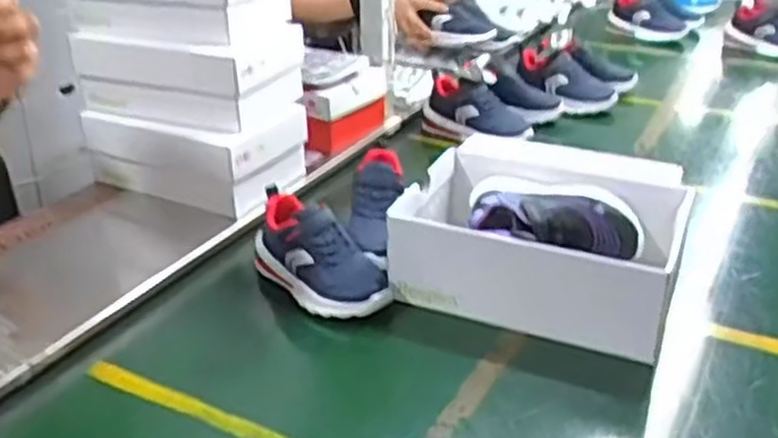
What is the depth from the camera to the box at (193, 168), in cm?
111.8
